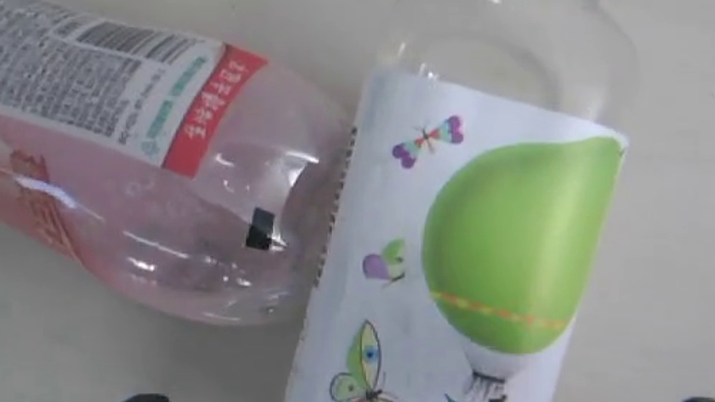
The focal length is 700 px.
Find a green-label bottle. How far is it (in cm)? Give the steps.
Location: (461, 351)
Edges: (328, 245), (576, 309)
Apparent span = √((576 - 328)² + (309 - 245)²) = 256 px
Actual span ≈ 5.7 cm
Depth = focal length × actual span / apparent span = 700 × 5.7 / 256 = 15.6 cm
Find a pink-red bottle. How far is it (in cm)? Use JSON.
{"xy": [139, 180], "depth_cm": 15.4}
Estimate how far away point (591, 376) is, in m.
0.21
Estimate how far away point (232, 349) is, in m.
0.22
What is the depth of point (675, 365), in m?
0.21
